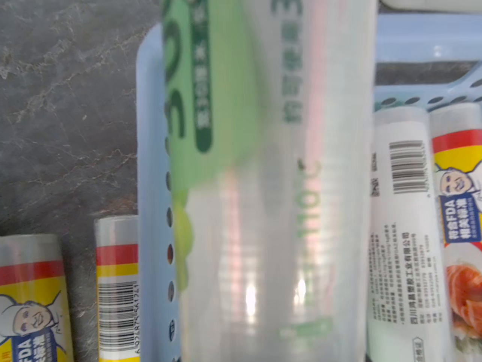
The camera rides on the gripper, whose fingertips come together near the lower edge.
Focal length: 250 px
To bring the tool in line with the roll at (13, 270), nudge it left.
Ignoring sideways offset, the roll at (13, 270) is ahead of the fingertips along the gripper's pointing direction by 4.7 centimeters.
